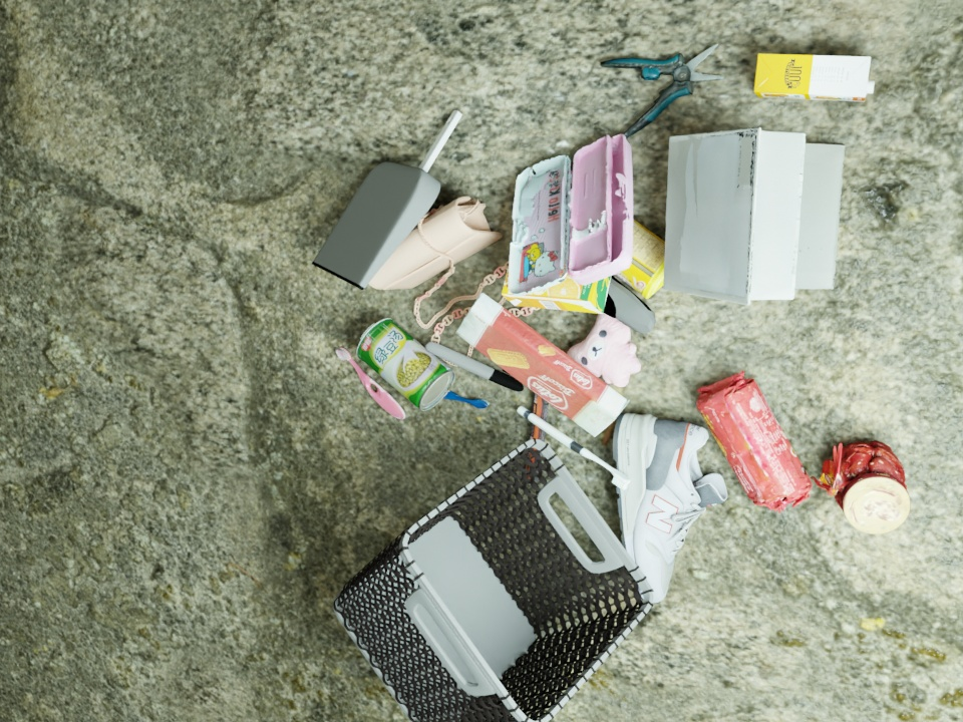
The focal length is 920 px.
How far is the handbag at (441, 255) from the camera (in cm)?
114.3
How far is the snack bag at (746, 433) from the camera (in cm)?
108.0
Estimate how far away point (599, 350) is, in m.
1.100
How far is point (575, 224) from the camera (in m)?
1.044
